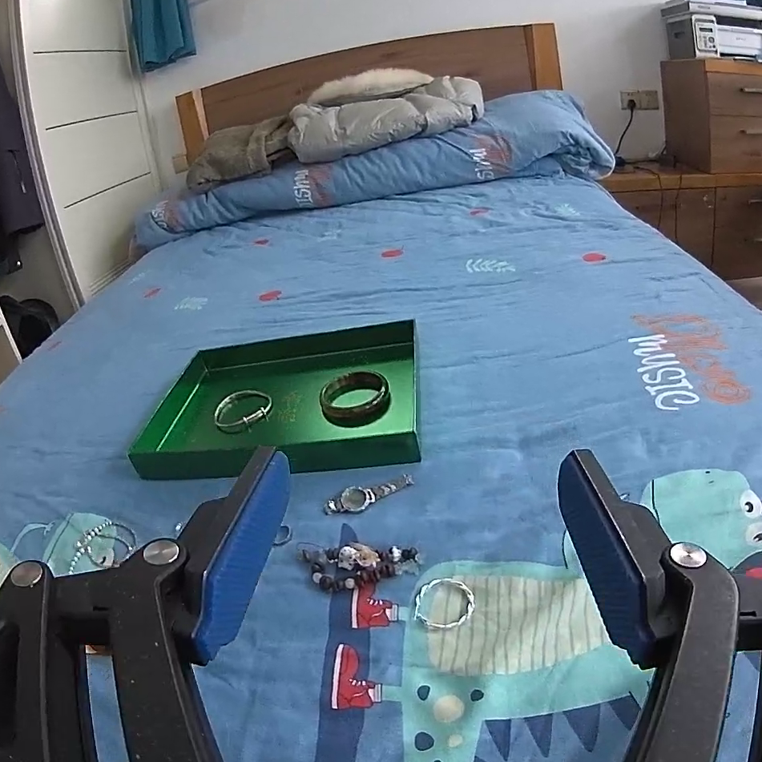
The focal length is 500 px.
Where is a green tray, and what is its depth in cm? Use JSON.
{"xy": [388, 441], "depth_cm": 41.2}
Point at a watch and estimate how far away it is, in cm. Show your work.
Location: (352, 499)
Opposite edges: (323, 506), (399, 490)
Span in the image = √((399 − 323)² + (506 − 490)²) = 78 px
True span ≈ 6.4 cm
Distance from the camera = focal length × true span ÷ span in the image = 500 × 6.4 ÷ 78 = 41.0 cm
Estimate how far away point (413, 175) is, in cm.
141.1
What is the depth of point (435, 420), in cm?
47.2
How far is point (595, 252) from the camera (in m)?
0.82
